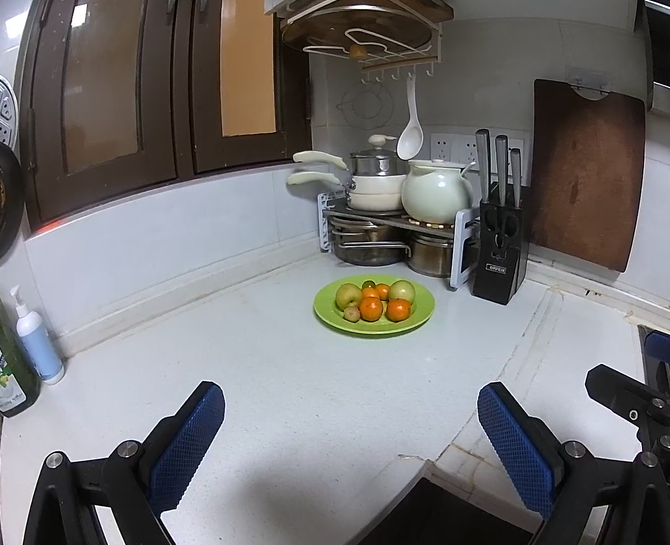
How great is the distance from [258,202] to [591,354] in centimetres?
75.9

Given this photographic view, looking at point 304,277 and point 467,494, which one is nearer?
point 467,494

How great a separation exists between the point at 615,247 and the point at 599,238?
0.142 feet

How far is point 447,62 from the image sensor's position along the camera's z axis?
616mm

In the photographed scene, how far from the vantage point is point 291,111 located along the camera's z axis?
2.519 ft

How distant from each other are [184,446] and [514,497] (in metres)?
0.299

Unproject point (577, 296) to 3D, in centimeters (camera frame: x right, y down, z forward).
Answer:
(56.2, 4.3, 55.5)

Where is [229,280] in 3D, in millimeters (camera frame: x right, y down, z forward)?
(-243, 16, 682)

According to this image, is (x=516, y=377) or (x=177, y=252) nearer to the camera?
(x=516, y=377)

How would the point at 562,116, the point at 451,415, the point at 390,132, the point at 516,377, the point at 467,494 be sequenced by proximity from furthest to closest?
the point at 390,132 → the point at 562,116 → the point at 516,377 → the point at 451,415 → the point at 467,494

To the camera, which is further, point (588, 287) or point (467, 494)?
point (588, 287)

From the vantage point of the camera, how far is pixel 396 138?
733 millimetres

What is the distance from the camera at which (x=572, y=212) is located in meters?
0.512

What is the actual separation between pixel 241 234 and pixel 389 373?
0.474 metres

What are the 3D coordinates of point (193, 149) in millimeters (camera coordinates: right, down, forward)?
(-327, -287, 619)

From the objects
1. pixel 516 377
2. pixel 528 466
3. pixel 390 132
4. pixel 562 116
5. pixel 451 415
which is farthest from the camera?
pixel 390 132

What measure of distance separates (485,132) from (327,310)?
1.355ft

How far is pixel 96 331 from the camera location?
1.554 feet

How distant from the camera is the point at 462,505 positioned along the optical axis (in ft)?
0.758

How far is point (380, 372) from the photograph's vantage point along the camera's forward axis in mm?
399

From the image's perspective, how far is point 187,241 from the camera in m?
0.605

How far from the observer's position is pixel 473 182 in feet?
2.282

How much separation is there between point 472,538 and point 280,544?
0.656 ft
